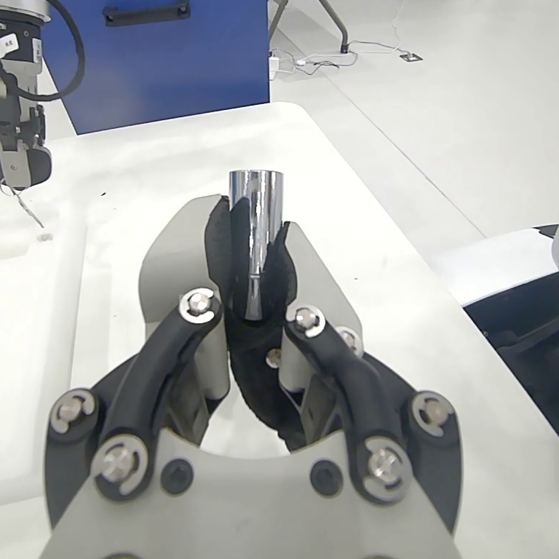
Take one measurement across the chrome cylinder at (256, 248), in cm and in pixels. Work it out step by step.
Physical span ≈ 5.2 cm
Edges: (256, 170), (256, 319)
Span in the image = 319 - 170 = 149 px
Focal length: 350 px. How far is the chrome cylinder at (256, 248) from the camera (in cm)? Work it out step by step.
Depth = focal length × physical span / span in the image = 350 × 5.2 / 149 = 12.2 cm
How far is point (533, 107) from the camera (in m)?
1.907
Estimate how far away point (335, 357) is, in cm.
8.0
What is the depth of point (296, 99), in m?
2.063
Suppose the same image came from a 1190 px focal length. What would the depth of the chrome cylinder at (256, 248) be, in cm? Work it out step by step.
Depth = focal length × physical span / span in the image = 1190 × 5.2 / 149 = 41.5 cm
